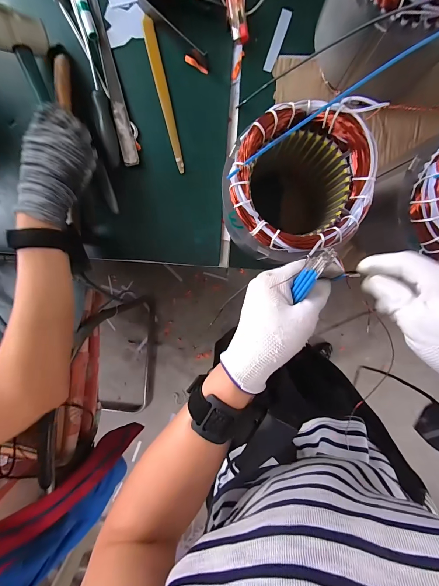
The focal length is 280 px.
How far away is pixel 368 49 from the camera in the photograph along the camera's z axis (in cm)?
30.6

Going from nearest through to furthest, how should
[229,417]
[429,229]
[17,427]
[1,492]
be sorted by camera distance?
[229,417] < [429,229] < [17,427] < [1,492]

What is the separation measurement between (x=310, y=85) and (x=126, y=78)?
271 mm

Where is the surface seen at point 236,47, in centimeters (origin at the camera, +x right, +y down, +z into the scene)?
(2.5, -35.3, 41.1)

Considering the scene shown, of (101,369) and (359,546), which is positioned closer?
(359,546)

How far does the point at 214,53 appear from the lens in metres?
0.416

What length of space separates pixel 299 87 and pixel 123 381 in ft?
4.124

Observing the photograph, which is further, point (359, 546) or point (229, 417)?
point (229, 417)

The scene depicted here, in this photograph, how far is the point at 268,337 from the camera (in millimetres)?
224

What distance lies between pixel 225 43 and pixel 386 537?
0.574m

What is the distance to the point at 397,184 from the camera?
0.991 ft

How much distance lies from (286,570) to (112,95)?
563mm

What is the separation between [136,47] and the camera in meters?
0.422

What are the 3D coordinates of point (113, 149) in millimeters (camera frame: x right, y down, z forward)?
(-157, -213, 425)

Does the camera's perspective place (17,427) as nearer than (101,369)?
Yes

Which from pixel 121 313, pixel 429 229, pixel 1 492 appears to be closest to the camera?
pixel 429 229

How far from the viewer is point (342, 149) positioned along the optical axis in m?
0.286

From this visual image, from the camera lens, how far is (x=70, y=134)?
0.368m

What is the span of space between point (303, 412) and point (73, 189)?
47.3 centimetres

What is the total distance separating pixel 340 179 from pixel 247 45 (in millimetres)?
266

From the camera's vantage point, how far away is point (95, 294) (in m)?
0.756

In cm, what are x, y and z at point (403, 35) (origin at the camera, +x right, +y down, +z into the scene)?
(18.6, -26.0, 28.6)

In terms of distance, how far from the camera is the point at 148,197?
0.443 m
